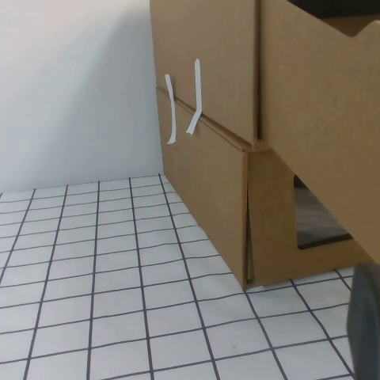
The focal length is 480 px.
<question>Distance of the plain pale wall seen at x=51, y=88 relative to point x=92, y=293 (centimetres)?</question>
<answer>~33.4cm</answer>
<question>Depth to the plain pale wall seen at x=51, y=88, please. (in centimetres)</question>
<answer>~67.3cm</answer>
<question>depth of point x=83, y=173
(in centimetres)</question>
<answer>~73.0cm</answer>
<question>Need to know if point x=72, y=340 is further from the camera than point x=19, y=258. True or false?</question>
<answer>False</answer>
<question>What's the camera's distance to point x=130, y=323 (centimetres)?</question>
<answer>~40.9cm</answer>
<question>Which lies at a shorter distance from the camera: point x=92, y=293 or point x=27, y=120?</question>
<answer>Point x=92, y=293</answer>
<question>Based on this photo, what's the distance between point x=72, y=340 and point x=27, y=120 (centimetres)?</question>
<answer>~38.8cm</answer>
